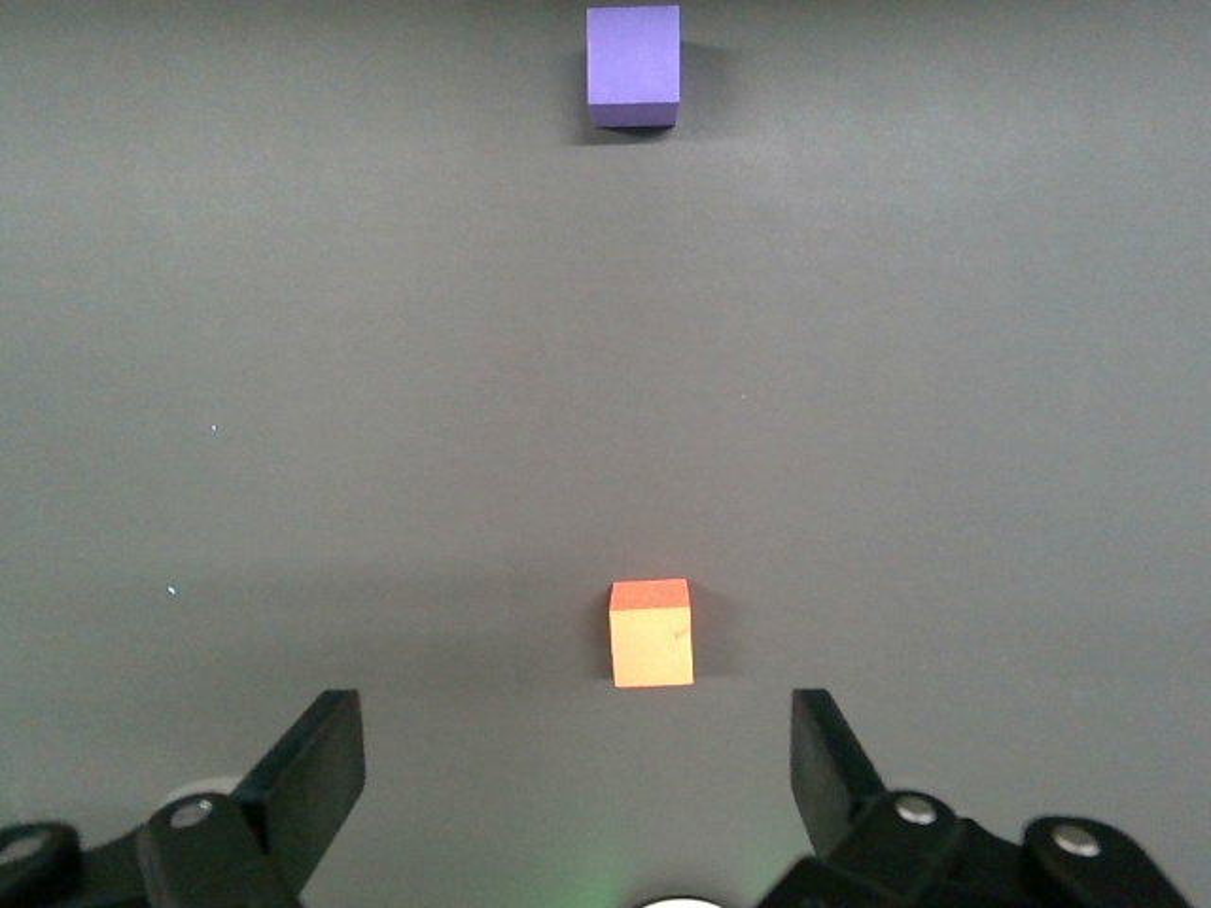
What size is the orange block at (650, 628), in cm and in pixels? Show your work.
Actual size ≈ 8.0 cm
Endpoints: (648, 582), (653, 686)
Size in the image = √((653 − 648)² + (686 − 582)²) = 104 px
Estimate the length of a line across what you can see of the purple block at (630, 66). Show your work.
Actual size ≈ 6.0 cm
Endpoints: (587, 66), (678, 66)
Size in the image = 678 − 587 = 91 px
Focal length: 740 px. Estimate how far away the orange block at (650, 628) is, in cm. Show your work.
Depth = focal length × actual size / size in the image = 740 × 8.0 / 104 = 56.9 cm
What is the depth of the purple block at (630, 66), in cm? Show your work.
Depth = focal length × actual size / size in the image = 740 × 6.0 / 91 = 48.8 cm
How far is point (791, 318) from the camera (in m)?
0.564
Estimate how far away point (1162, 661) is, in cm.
59.7
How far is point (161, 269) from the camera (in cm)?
58.1
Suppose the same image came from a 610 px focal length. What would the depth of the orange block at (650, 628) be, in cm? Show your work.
Depth = focal length × actual size / size in the image = 610 × 8.0 / 104 = 46.9 cm
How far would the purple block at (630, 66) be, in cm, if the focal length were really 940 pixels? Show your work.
Depth = focal length × actual size / size in the image = 940 × 6.0 / 91 = 62.0 cm
